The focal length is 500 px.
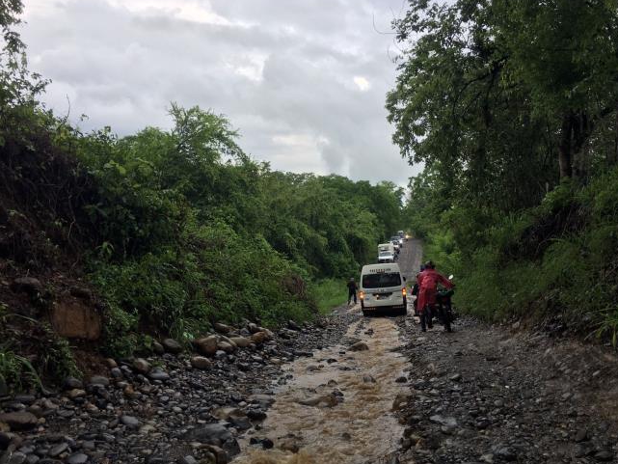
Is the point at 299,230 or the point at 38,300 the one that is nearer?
the point at 38,300

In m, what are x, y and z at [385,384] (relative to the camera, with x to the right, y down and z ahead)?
(1.20, 2.40, 7.95)

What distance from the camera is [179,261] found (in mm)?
11278

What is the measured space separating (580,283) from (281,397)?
4969 millimetres

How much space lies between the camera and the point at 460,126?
15.0 m

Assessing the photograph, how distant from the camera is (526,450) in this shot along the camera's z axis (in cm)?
440

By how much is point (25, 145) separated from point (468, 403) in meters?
8.09

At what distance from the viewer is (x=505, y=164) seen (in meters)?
16.6

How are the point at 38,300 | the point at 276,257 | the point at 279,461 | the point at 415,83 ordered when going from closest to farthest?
the point at 279,461
the point at 38,300
the point at 415,83
the point at 276,257

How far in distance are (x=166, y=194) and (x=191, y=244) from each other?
9.45 feet

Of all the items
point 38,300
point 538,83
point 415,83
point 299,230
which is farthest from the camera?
point 299,230

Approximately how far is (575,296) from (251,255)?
1141cm

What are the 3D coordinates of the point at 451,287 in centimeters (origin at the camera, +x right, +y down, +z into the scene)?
(349, 137, 1231)

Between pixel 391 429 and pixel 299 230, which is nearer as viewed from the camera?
pixel 391 429

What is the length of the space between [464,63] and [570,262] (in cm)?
706

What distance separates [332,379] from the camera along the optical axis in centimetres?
850

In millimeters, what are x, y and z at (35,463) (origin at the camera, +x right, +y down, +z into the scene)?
(-2358, 1993, 4375)

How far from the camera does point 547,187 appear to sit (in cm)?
1527

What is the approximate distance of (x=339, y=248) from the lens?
42719 mm

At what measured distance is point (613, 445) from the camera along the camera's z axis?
163 inches

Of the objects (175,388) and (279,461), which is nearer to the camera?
(279,461)

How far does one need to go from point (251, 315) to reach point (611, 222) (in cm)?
846

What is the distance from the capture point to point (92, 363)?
675 cm
